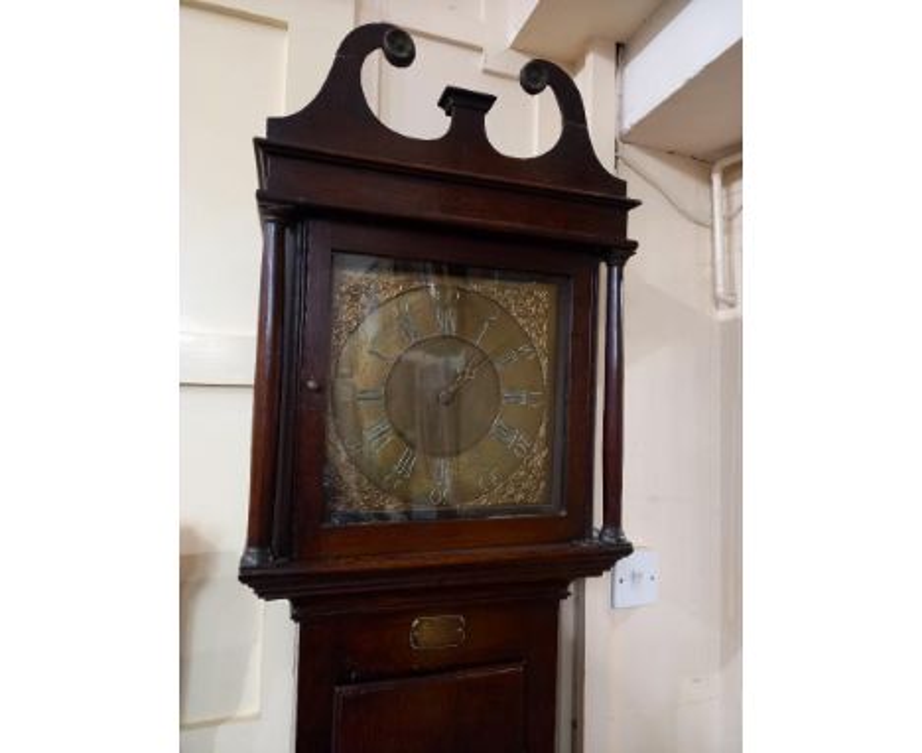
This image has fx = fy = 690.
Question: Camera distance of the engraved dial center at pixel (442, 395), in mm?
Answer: 804 mm.

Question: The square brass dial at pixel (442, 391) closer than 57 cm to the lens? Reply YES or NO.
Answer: NO.

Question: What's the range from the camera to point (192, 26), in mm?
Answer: 907 mm.

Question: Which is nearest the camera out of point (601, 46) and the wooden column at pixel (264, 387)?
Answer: The wooden column at pixel (264, 387).

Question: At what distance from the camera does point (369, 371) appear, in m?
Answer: 0.773 m.

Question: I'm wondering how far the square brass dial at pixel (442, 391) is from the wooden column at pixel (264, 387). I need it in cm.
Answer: 20.2 cm.

